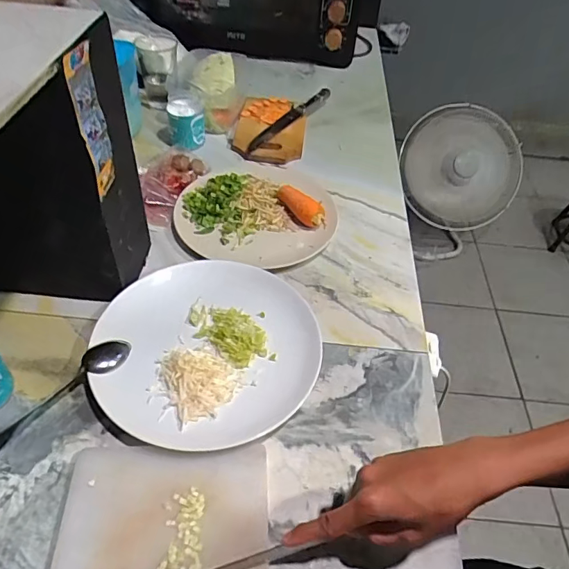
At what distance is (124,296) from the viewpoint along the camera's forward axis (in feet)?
1.961

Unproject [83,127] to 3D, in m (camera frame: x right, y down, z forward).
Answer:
(-0.193, -0.151, 0.459)

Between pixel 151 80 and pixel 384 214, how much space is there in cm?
52.6

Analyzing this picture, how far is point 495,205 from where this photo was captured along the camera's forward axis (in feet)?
5.912

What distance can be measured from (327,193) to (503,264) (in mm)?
1307

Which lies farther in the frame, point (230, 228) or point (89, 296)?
point (230, 228)

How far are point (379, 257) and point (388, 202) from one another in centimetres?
14.2

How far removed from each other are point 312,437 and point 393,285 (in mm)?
263

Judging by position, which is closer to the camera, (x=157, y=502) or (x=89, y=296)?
(x=157, y=502)

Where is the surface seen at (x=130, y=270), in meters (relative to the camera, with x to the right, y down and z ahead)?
(-0.201, -0.018, 0.624)

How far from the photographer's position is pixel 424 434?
53.1 cm

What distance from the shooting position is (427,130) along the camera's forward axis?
5.701 ft

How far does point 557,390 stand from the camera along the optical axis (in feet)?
5.045

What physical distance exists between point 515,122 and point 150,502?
2.169 metres

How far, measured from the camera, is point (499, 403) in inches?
58.61

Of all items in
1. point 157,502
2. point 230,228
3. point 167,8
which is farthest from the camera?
point 167,8

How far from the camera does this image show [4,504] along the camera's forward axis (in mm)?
455

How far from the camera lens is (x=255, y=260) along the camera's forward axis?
2.244 feet

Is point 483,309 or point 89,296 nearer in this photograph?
point 89,296

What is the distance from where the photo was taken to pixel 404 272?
2.285 feet

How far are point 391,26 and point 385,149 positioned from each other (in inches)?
31.41

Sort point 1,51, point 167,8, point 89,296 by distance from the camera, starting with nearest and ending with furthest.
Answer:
point 1,51 → point 89,296 → point 167,8

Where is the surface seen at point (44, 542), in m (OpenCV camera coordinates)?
(-0.219, 0.236, 0.435)
